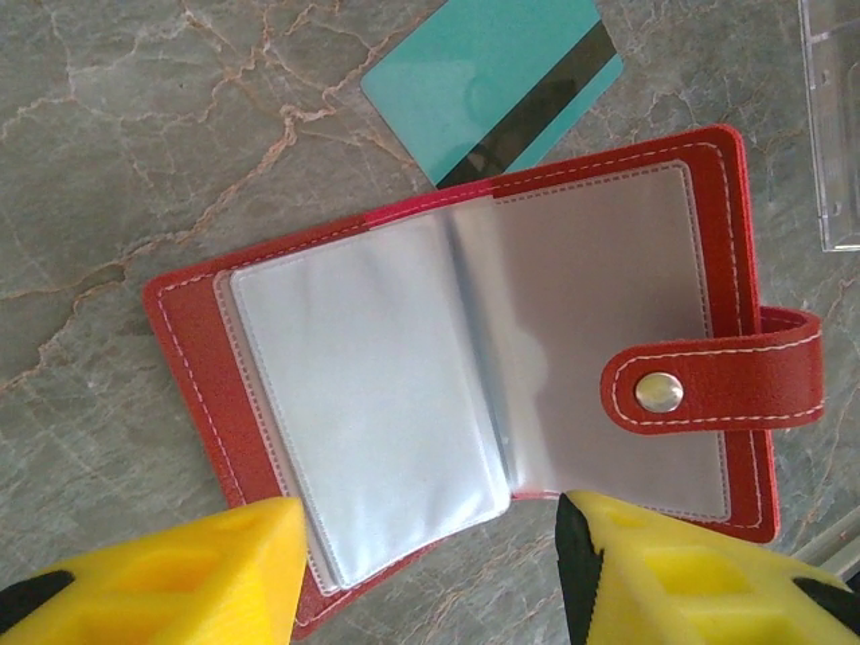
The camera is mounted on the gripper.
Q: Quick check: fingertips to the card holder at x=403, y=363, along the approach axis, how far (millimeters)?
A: 56
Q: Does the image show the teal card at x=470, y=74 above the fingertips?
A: Yes
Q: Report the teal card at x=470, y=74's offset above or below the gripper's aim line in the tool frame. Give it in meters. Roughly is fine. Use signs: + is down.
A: -0.07
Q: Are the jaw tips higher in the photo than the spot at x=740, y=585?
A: Yes
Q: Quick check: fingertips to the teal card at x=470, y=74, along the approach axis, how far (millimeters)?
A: 103
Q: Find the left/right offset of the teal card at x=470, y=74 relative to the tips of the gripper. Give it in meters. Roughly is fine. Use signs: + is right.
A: 0.01
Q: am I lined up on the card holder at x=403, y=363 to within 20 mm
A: Yes
